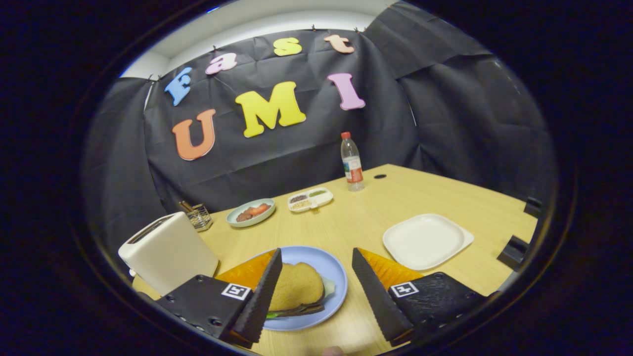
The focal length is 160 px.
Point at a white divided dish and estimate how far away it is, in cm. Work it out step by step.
Location: (317, 200)
Endpoints: (288, 206), (331, 192)
Size in the image = √((331 - 288)² + (206 - 192)²) = 45 px
Real size ≈ 16.6 cm
Depth = focal length × real size / size in the image = 160 × 16.6 / 45 = 59.0 cm
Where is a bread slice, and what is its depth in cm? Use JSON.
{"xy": [299, 292], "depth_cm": 15.1}
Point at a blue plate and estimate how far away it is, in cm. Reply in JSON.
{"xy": [295, 253], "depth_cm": 26.8}
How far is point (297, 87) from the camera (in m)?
0.782
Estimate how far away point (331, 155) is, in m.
0.898
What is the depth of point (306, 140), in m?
0.851
